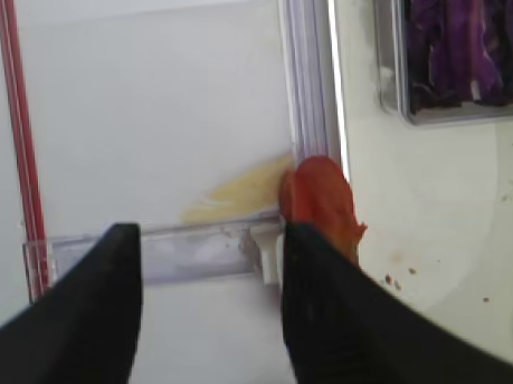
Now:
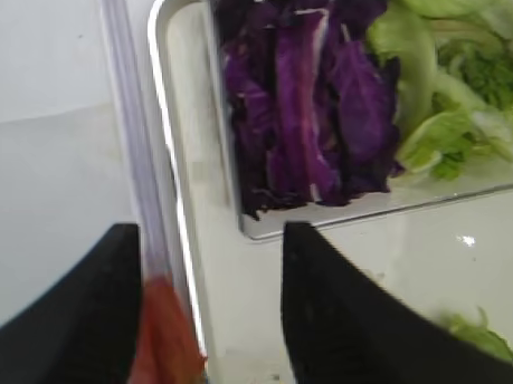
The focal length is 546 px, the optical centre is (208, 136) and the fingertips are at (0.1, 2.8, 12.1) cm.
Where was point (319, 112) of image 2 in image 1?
[487, 10]
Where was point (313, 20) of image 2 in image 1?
out of view
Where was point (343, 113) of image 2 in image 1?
[510, 13]
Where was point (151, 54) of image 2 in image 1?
out of view
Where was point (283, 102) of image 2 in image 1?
out of view
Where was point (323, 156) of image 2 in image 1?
[488, 54]
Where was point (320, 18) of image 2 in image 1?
out of view
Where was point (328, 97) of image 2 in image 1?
out of view
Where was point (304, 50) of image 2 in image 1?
out of view
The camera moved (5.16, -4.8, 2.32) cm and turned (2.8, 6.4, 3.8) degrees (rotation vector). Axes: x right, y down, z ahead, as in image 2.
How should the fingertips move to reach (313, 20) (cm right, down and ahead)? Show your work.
Same point in image 1: out of view, so can't triangulate
Estimated depth ≈ 27.9 cm
Right of the camera = (x − centre x) × depth / focal length = (313 − 208) × 27.9 / 546 = 5.4 cm
Down from the camera = (y − centre y) × depth / focal length = (20 − 136) × 27.9 / 546 = -5.9 cm
Offset = (right, down, depth) − fingertips = (5.4, -5.9, 27.9) − (0.1, 2.8, 12.1) = (5.3, -8.7, 15.8) cm
Between the fingers? no
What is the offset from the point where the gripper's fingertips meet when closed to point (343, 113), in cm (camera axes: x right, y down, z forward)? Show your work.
Same point in image 1: (510, 13)
Lens distortion: small
With the camera's turn undone = (510, 13) rotated by (-2.8, -6.4, -3.8) degrees = (425, 30)
Parallax in y = 30 − 113 = -83 px
Pixels from centre = 30 − 136 = -106 px
Depth = (focal length × move down − pixels from centre × move ahead) / parallax = (546 × (-4.8) − (-106) × 2.32) / (-83) = (-2620.8 − (-245.92)) / (-83) = -2374.88 / (-83) = 28.6 cm
Right of the camera = (x − centre x) × depth / focal length = (343 − 208) × 28.6 / 546 = 7.1 cm
Down from the camera = (y − centre y) × depth / focal length = (113 − 136) × 28.6 / 546 = -1.2 cm
Offset = (right, down, depth) − fingertips = (7.1, -1.2, 28.6) − (0.1, 2.8, 12.1) = (7.0, -4.0, 16.5) cm
Between the fingers? no
